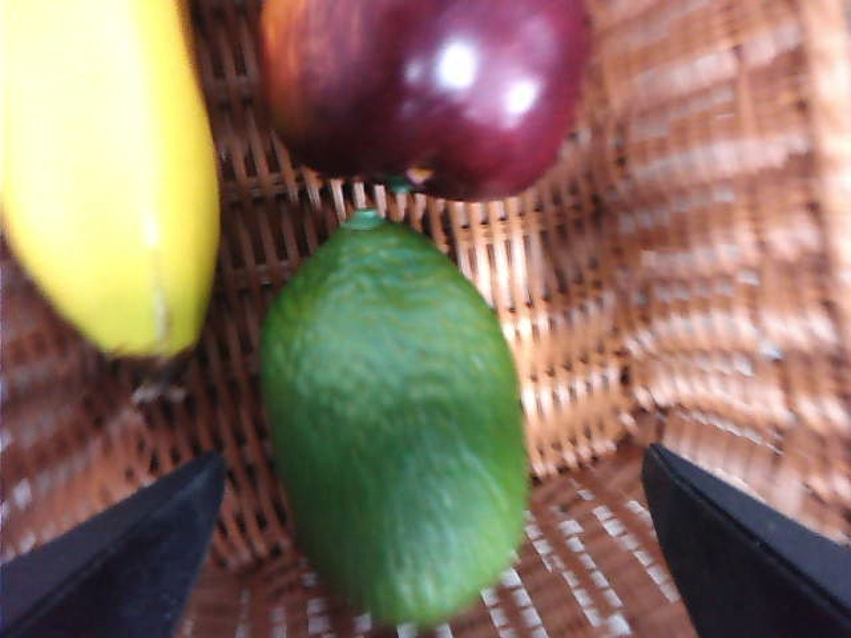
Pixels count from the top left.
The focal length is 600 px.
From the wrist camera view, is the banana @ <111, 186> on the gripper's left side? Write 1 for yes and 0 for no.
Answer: 1
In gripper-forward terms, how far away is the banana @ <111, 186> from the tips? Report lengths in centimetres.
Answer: 0.7 cm forward.
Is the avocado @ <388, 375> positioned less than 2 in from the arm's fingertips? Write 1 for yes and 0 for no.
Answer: 1
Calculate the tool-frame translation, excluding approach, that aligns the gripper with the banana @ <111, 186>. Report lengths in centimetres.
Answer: 6.0 cm left and 5.5 cm up.
